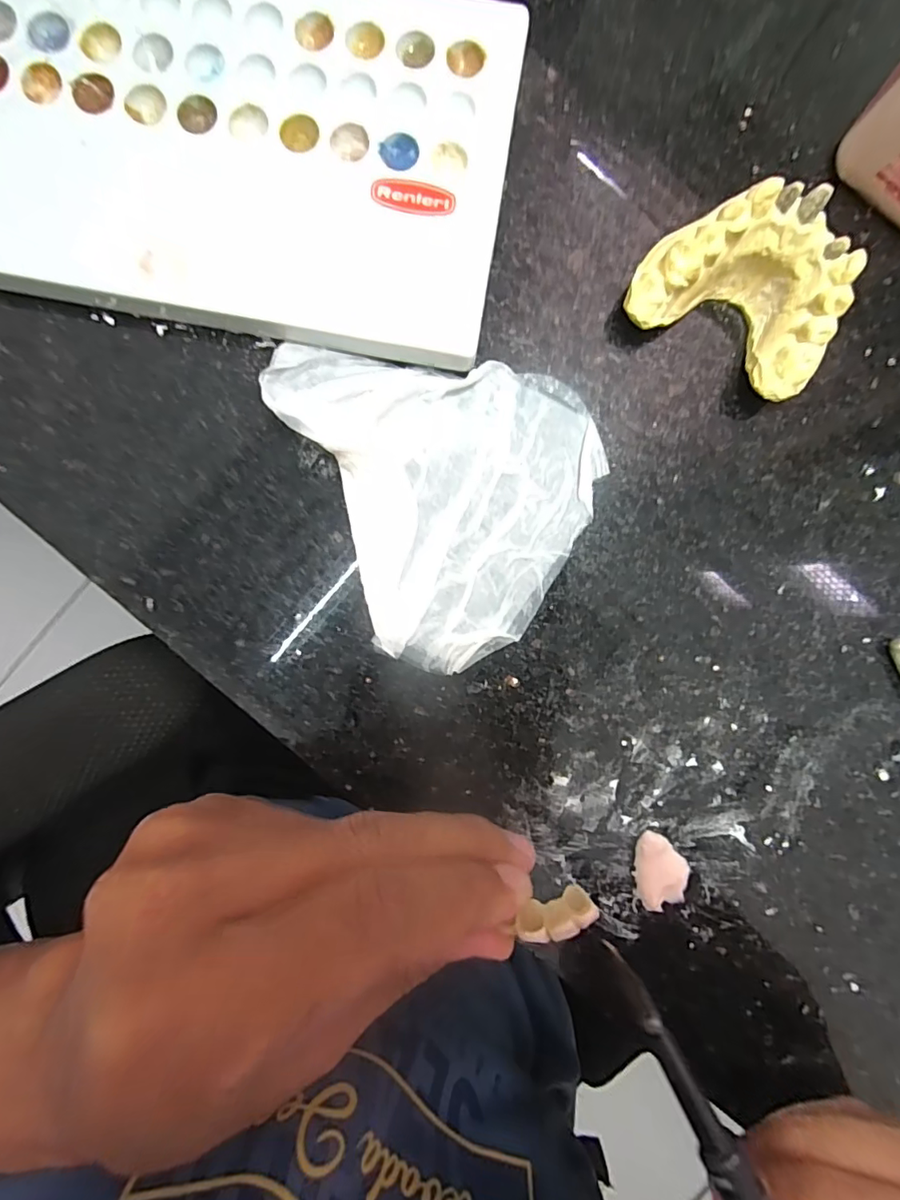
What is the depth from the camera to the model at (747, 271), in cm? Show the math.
Opposite edges: (623, 309), (866, 254)
Actual span across the view ~ 6.8 cm
Span in pixels = sqrt((866 - 623)**2 + (309 - 254)**2) = 249 px
Focal length ~ 510 px
Depth = focal length * actual span / span in pixels = 510 * 6.8 / 249 = 13.9 cm
